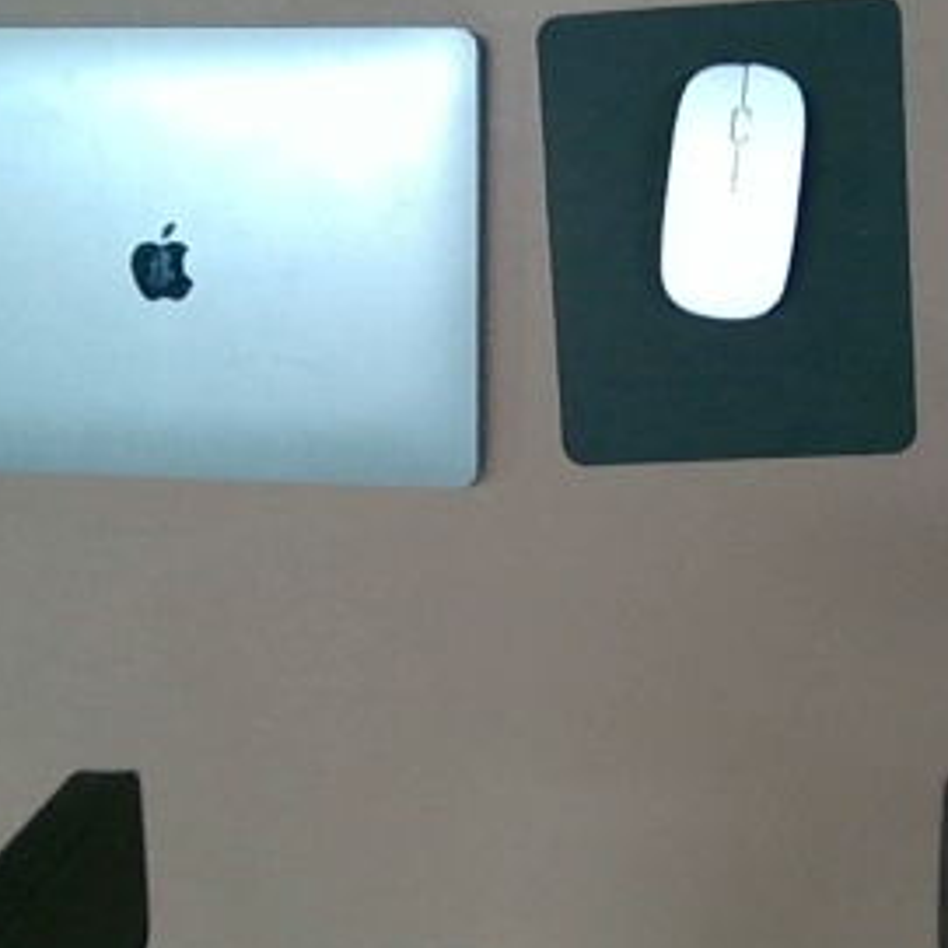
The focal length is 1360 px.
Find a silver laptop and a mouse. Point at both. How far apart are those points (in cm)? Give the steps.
Silver laptop: pixel (169, 250), depth ≈ 63.6 cm
Mouse: pixel (743, 124), depth ≈ 59.7 cm
Gap in the image plane ≈ 27.1 cm
Depth gap = 63.6 - 59.7 = 3.9 cm
Total distance = √(gap in the image plane² + depth gap²) = √(27.1² + 3.9²) = 27.4 cm
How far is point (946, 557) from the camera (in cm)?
63.1
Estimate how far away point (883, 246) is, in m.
0.617
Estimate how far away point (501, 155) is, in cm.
62.5
